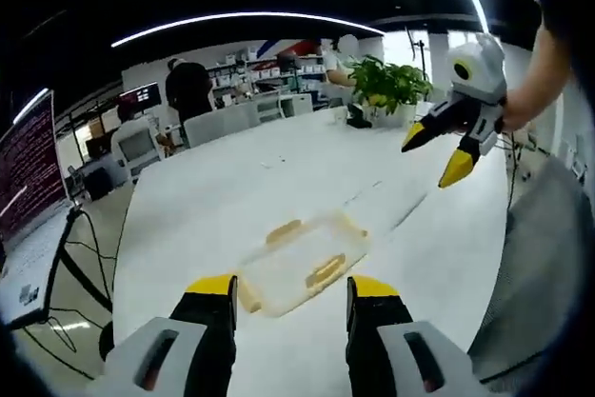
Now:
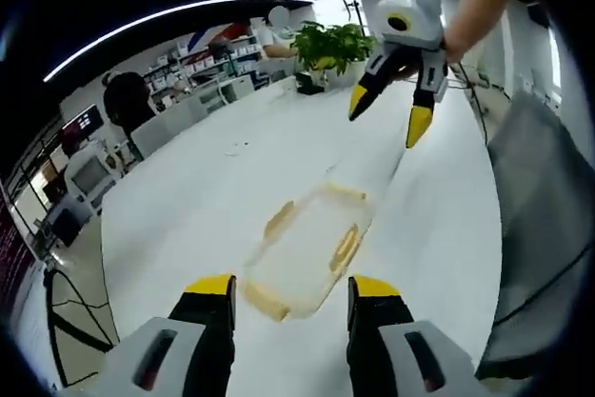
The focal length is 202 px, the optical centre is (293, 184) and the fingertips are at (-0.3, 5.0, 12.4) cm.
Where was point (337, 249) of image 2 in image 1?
[316, 270]
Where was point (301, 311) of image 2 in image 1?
[272, 312]
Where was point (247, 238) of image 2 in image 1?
[251, 239]
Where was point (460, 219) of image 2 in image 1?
[451, 276]
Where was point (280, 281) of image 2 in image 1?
[264, 283]
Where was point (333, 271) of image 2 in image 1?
[309, 288]
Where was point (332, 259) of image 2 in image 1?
[309, 277]
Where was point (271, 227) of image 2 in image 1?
[275, 235]
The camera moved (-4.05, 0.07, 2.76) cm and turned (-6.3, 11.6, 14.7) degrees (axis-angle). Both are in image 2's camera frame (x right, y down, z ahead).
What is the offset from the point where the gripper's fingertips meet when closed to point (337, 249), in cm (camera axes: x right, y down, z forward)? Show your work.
Match in image 1: (316, 270)
Lens distortion: small
With the camera's turn undone = (316, 270) rotated by (6.3, -11.6, -14.7) degrees = (293, 241)
Parallax in x = 293 − 337 = -44 px
Pixels from centre = 293 − 293 = 0 px
Depth = (focal length × move right − pixels from centre × move ahead) ÷ parallax = (202 × (-4.05) − 0 × 2.76) ÷ (-44) = (-818.1 − 0) ÷ (-44) = -818.1 ÷ (-44) = 18.6 cm
Right of the camera ≈ 4.3 cm
Down from the camera ≈ 6.4 cm
Offset = (right, down, depth) − fingertips = (4.3, 6.4, 18.6) − (-0.3, 5.0, 12.4) = (4.6, 1.4, 6.2) cm
Between the fingers? no
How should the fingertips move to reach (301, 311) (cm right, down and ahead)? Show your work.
Match in image 1: (272, 312)
Lens distortion: large, but it has little effect on this depth
With the camera's turn undone = (272, 312) rotated by (6.3, -11.6, -14.7) degrees = (262, 292)
Parallax in x = 262 − 301 = -39 px
Pixels from centre = 262 − 293 = -31 px
Depth = (focal length × move right − pixels from centre × move ahead) ÷ parallax = (202 × (-4.05) − (-31) × 2.76) ÷ (-39) = (-818.1 − (-85.56)) ÷ (-39) = -732.54 ÷ (-39) = 18.8 cm
Right of the camera ≈ 0.9 cm
Down from the camera ≈ 13.9 cm
Offset = (right, down, depth) − fingertips = (0.9, 13.9, 18.8) − (-0.3, 5.0, 12.4) = (1.2, 8.9, 6.4) cm
Between the fingers? no
